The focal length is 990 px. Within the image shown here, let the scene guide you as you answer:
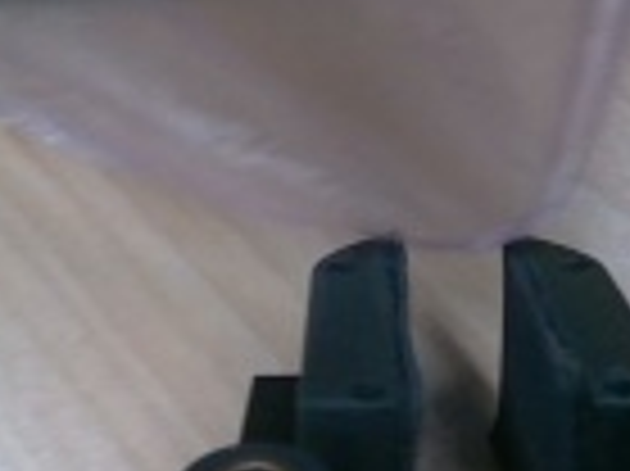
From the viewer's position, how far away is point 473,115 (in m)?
0.116

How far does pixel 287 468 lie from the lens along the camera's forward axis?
0.067 m

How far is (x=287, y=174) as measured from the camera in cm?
12.6

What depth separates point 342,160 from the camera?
4.50 inches

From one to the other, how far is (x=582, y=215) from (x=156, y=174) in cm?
5.5

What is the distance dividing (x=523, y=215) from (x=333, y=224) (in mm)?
22

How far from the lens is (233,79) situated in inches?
5.07

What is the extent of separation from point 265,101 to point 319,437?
0.217ft

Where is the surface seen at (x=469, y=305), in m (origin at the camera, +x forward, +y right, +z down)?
(0.110, 0.017, 0.008)

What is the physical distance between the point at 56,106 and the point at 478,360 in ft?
0.232

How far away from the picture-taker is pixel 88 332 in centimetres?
12.1

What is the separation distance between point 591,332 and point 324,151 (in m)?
0.048

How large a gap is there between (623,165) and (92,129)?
0.071m

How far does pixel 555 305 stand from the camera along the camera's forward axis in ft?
0.268

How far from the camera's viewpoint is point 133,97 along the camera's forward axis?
13.9cm

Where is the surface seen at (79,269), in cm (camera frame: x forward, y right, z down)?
(12.5, -2.9, 0.4)

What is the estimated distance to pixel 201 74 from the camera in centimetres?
12.9

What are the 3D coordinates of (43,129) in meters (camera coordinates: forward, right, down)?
(0.137, -0.037, -0.015)
